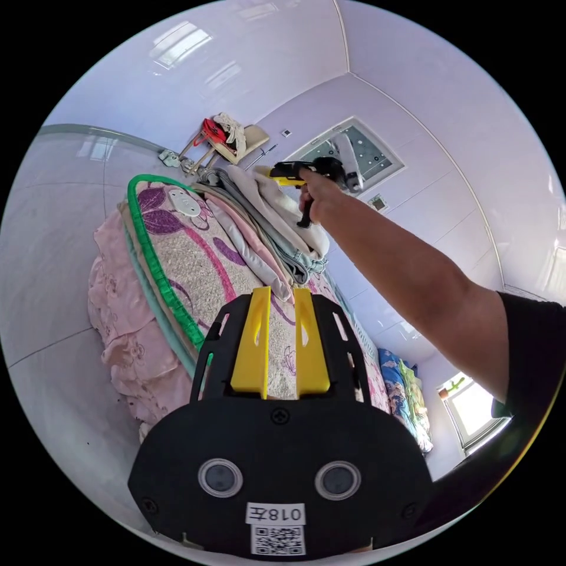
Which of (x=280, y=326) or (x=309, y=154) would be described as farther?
(x=309, y=154)

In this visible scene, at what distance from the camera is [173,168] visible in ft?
4.108

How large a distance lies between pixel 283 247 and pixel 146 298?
0.925ft

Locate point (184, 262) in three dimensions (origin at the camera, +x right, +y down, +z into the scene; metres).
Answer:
(-0.139, -0.036, 0.202)

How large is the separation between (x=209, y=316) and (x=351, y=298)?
1.736 m

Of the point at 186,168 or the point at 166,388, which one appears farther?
the point at 186,168

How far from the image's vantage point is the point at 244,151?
1.515 metres

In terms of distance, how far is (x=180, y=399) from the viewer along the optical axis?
187mm

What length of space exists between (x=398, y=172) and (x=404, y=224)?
0.613m

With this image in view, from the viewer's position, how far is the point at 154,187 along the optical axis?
200 mm

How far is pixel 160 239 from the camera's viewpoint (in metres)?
0.187

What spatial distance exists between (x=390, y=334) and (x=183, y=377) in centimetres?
206.4

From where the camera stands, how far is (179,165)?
134.6 cm

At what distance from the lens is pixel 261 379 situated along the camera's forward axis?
64 mm

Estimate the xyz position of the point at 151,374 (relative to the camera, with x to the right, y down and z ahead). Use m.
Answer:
(-0.211, 0.137, 0.190)

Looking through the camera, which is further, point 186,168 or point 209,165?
point 209,165

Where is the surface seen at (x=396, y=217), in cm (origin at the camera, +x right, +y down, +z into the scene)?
(117.8, -74.7, 142.2)

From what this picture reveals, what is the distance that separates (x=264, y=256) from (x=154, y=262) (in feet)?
0.690

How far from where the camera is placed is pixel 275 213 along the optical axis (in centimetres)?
32.9

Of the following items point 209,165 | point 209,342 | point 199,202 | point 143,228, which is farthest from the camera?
point 209,165

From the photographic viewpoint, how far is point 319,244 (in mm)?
325

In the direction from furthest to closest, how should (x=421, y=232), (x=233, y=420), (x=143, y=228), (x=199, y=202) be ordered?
(x=421, y=232) → (x=199, y=202) → (x=143, y=228) → (x=233, y=420)

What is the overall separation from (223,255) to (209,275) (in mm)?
57
